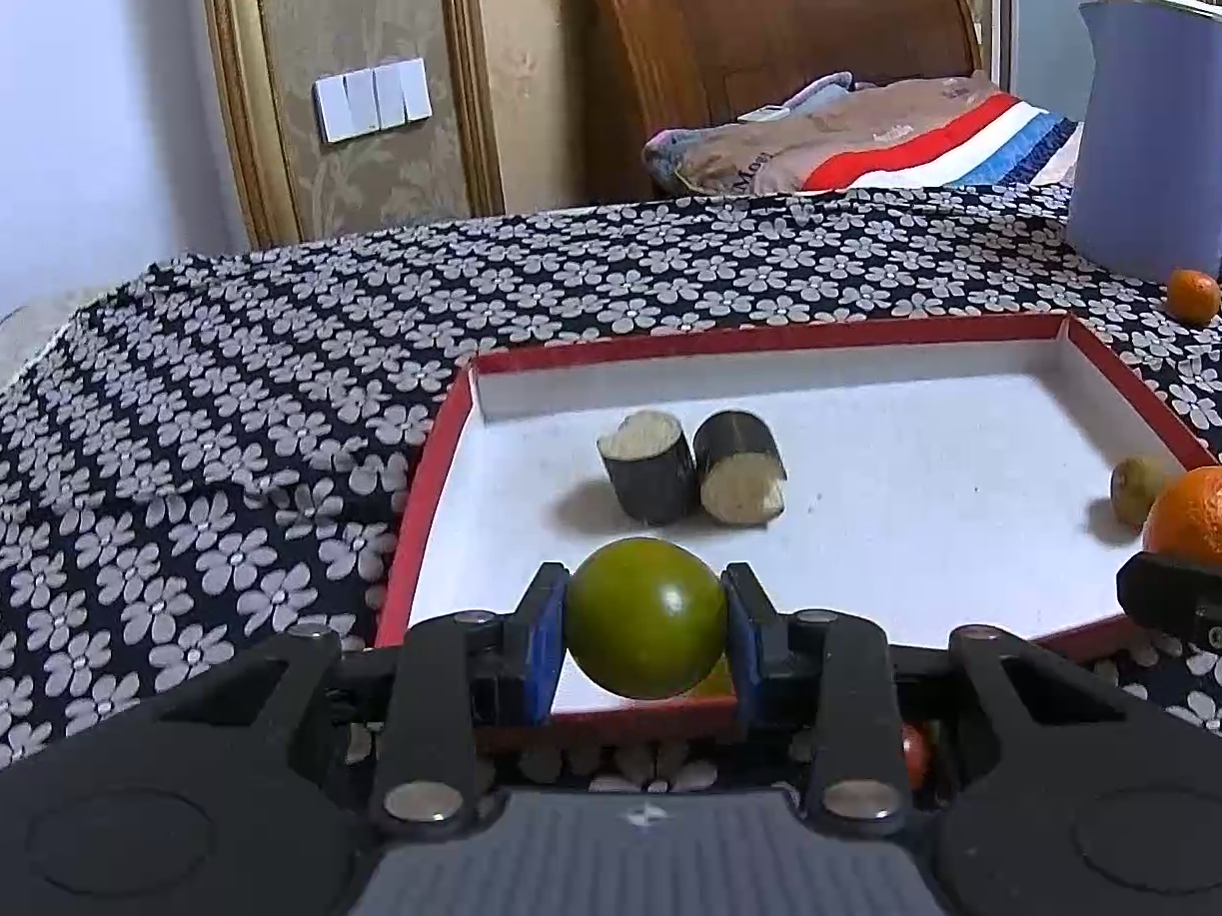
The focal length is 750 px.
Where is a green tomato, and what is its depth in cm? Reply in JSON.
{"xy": [644, 617], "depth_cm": 13.0}
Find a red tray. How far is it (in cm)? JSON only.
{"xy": [433, 477], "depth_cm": 28.5}
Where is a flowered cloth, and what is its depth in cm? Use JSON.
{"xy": [203, 418], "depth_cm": 39.8}
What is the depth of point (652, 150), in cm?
120.7
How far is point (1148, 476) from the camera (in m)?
0.26
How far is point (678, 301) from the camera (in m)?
0.48
